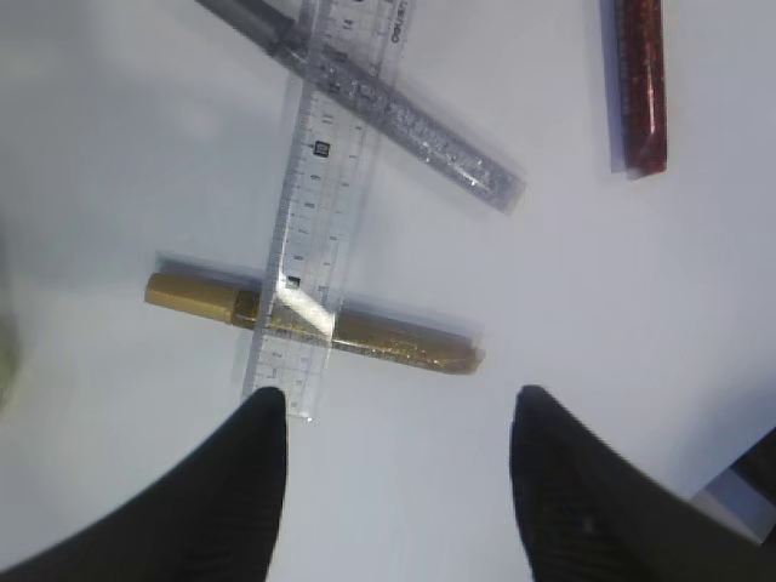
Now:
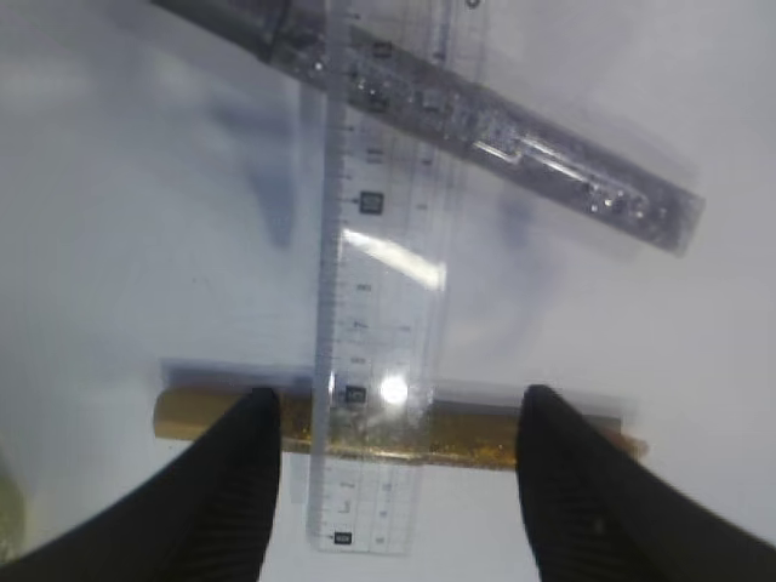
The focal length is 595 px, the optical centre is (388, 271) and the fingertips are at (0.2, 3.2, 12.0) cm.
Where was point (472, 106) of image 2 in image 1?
[389, 99]
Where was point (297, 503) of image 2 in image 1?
[240, 366]
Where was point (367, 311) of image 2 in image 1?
[308, 224]
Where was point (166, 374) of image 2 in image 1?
[159, 262]
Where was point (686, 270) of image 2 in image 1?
[509, 227]
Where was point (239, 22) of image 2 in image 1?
[259, 29]
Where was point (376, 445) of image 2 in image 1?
[301, 328]
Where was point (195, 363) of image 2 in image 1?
[181, 257]
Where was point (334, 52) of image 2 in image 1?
[312, 54]
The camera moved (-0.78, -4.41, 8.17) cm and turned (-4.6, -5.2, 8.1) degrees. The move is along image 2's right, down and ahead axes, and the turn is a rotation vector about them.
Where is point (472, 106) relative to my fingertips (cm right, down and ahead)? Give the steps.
In image 1: (389, 99)
Lens distortion: small
With the camera's turn undone = (389, 99) rotated by (4.6, 5.2, -8.1) degrees = (415, 43)
Parallax in y = 43 - 106 = -63 px
Pixels from centre = 43 - 271 = -228 px
Depth = (focal length * move down - pixels from centre * move ahead) / parallax = (595 * (-4.41) - (-228) * 8.17) / (-63) = (-2623.95 - (-1862.76)) / (-63) = -761.19 / (-63) = 12.1 cm
Right of the camera = (x - centre x) * depth / focal length = (472 - 388) * 12.1 / 595 = 1.7 cm
Down from the camera = (y - centre y) * depth / focal length = (106 - 271) * 12.1 / 595 = -3.4 cm
From the fingertips = (right, down, depth) - fingertips = (1.7, -3.4, 12.1) - (0.2, 3.2, 12.0) = (1.5, -6.6, 0.1) cm
Would closing now pinch that exact spot? no
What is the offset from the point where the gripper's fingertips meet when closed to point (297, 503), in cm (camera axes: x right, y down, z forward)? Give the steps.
In image 1: (240, 366)
Lens distortion: small
With the camera's turn undone = (240, 366) rotated by (4.6, 5.2, -8.1) degrees = (308, 332)
Parallax in y = 332 - 503 = -171 px
Pixels from centre = 332 - 271 = 61 px
Depth = (focal length * move down - pixels from centre * move ahead) / parallax = (595 * (-4.41) - 61 * 8.17) / (-171) = (-2623.95 - 498.37) / (-171) = -3122.32 / (-171) = 18.3 cm
Right of the camera = (x - centre x) * depth / focal length = (297 - 388) * 18.3 / 595 = -2.8 cm
Down from the camera = (y - centre y) * depth / focal length = (503 - 271) * 18.3 / 595 = 7.1 cm
From the fingertips = (right, down, depth) - fingertips = (-2.8, 7.1, 18.3) - (0.2, 3.2, 12.0) = (-3.0, 3.9, 6.3) cm
Would closing now pinch that exact spot? no
